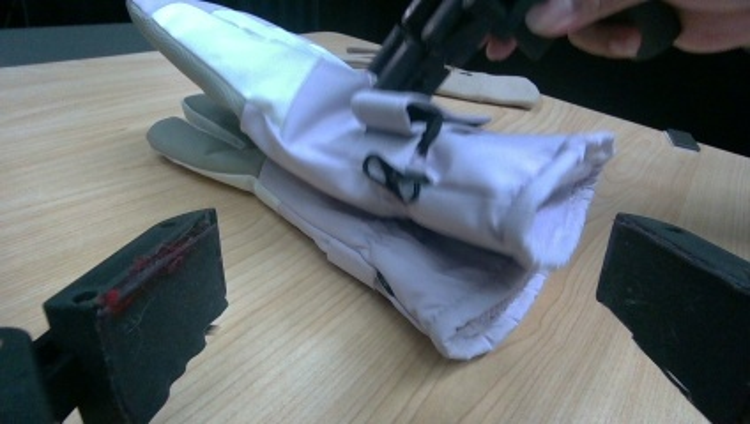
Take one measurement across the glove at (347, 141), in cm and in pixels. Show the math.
True size ~ 5.9 cm
Endpoints: (330, 195), (370, 76)
Size in pixels = sqrt((370 - 330)**2 + (195 - 76)**2) = 126 px
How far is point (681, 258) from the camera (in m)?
0.070
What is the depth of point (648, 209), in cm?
26.0
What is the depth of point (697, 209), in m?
0.267
